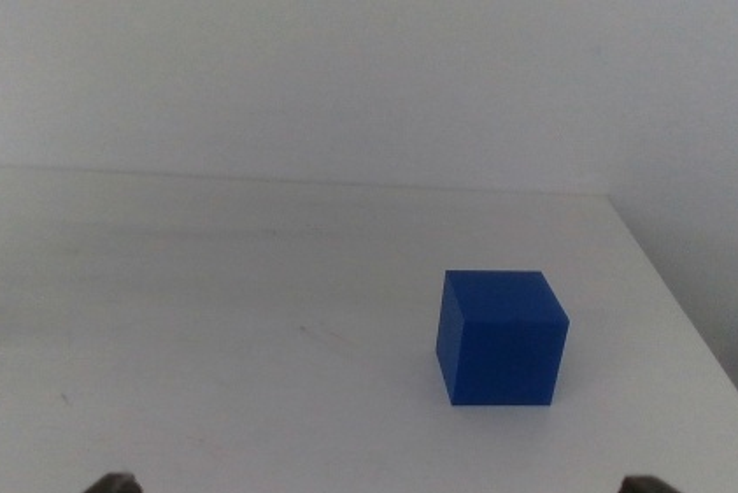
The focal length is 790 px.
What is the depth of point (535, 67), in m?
0.608
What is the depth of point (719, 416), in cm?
41.8
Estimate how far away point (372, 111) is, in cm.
62.8
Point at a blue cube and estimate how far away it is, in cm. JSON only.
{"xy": [500, 337], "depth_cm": 38.2}
